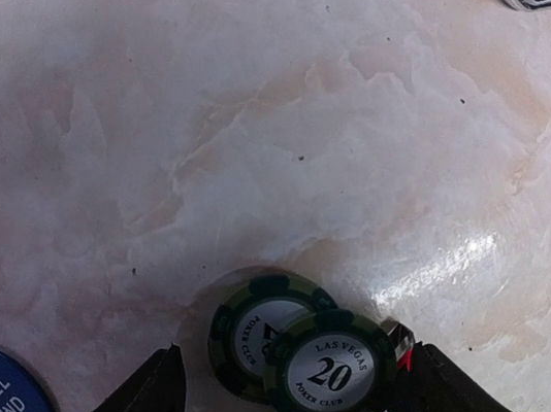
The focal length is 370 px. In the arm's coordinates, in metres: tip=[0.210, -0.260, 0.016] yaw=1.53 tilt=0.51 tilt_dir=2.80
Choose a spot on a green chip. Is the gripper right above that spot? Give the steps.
Green chip: pixel (254, 315)
Spot straight below the gripper: (295, 367)
Error right in the image ≈ -0.011 m
Error up in the image ≈ 0.016 m
Image right, in the arm's axes = (cos(yaw), sin(yaw)) = (cos(1.53), sin(1.53)) = (0.041, 0.999)
Image up, in the arm's axes = (-sin(yaw), cos(yaw)) = (-0.999, 0.041)
Move = error right × image right + error up × image up = -0.011 × (0.041, 0.999) + 0.016 × (-0.999, 0.041) = (-0.016, -0.010) m
New position = tip + move = (0.210, -0.260) + (-0.016, -0.010) = (0.194, -0.270) m
Distance to move = √((-0.016)² + (-0.010)²) = 0.019 m
Lined up (within 0.02 m)? 0.019 < 0.02, so yes
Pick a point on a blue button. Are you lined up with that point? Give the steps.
Blue button: pixel (6, 392)
Spot straight below the gripper: (295, 367)
Error right in the image ≈ -0.101 m
Error up in the image ≈ -0.019 m
Image right, in the arm's axes = (cos(yaw), sin(yaw)) = (cos(1.53), sin(1.53)) = (0.041, 0.999)
Image up, in the arm's axes = (-sin(yaw), cos(yaw)) = (-0.999, 0.041)
Move = error right × image right + error up × image up = -0.101 × (0.041, 0.999) + (-0.019) × (-0.999, 0.041) = (0.015, -0.102) m
New position = tip + move = (0.210, -0.260) + (0.015, -0.102) = (0.225, -0.362) m
Distance to move = √(0.015² + (-0.102)²) = 0.103 m
Lined up (within 0.02 m)? 0.103 ≥ 0.02, so no
